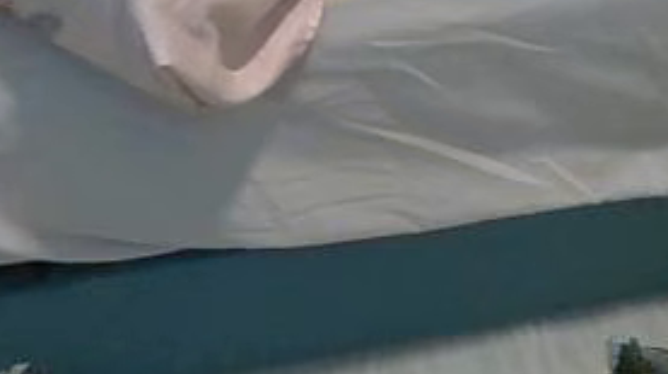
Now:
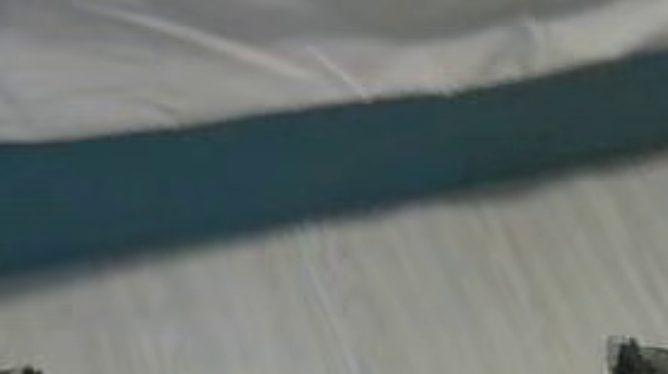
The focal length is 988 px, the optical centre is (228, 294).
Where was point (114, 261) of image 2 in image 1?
[340, 360]
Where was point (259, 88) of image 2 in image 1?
[495, 194]
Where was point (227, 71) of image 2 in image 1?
[467, 179]
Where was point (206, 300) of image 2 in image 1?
out of view
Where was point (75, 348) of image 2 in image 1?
out of view
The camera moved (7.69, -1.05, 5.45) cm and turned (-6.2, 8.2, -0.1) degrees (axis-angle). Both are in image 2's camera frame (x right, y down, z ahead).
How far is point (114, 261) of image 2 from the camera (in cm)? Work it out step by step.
Same point in image 1: (340, 360)
Lens distortion: small
With the camera's turn undone = (340, 360) rotated by (6.2, -8.2, 0.1) degrees = (198, 253)
Shift in x = 198 - 114 = 84 px
Pixels from centre = 198 - 228 = -30 px
Depth = (focal length × move right - pixels from centre × move ahead) / shift = (988 × 7.69 - (-30) × 5.45) / 84 = (7597.72 - (-163.5)) / 84 = 7761.22 / 84 = 92.4 cm
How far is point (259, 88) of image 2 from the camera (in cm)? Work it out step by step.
Same point in image 1: (495, 194)
Lens distortion: small
With the camera's turn undone = (495, 194) rotated by (6.2, -8.2, 0.1) degrees = (351, 89)
Shift in x = 351 - 259 = 92 px
Pixels from centre = 351 - 228 = 123 px
Depth = (focal length × move right - pixels from centre × move ahead) / shift = (988 × 7.69 - 123 × 5.45) / 92 = (7597.72 - 670.35) / 92 = 6927.37 / 92 = 75.3 cm
